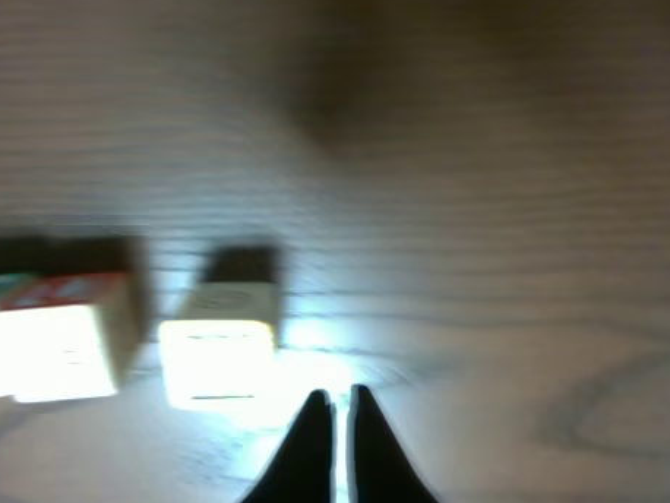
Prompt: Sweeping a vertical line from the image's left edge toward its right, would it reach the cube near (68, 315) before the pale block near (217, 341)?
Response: yes

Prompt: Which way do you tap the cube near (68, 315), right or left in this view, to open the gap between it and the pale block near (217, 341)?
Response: left

